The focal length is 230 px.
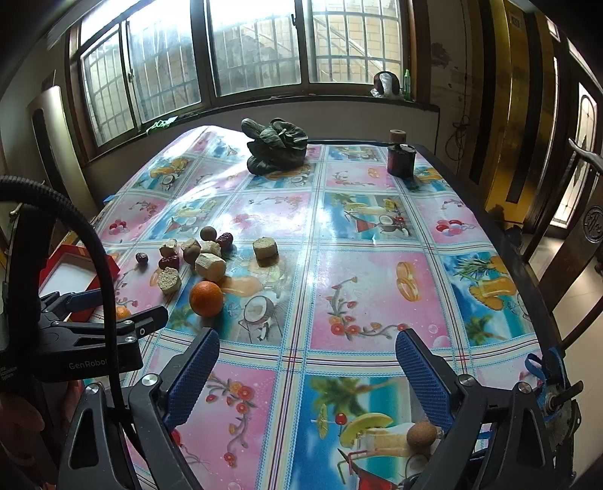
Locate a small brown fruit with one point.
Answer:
(421, 434)

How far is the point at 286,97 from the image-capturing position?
1029 mm

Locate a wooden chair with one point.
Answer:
(580, 241)

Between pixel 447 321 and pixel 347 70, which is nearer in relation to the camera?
pixel 447 321

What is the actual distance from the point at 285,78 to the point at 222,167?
1127mm

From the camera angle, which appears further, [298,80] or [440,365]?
[298,80]

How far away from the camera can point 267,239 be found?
0.896 feet

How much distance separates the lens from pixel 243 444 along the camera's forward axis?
0.426 ft

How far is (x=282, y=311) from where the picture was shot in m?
0.215

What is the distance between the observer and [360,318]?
20.3 cm

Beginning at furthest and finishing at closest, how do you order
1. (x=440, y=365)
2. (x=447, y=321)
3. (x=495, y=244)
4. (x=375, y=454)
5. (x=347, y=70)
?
(x=347, y=70) → (x=495, y=244) → (x=447, y=321) → (x=375, y=454) → (x=440, y=365)

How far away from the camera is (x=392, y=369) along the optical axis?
16.5 cm

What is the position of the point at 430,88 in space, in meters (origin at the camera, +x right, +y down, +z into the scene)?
(0.717, -1.015, 0.868)

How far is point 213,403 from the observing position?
0.154 meters

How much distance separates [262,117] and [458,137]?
1.171m

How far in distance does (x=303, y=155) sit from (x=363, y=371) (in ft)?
1.559

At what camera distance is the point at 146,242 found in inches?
12.65

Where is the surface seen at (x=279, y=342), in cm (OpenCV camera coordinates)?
(-2.1, 6.4, 19.2)

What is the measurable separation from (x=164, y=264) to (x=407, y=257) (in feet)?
0.975
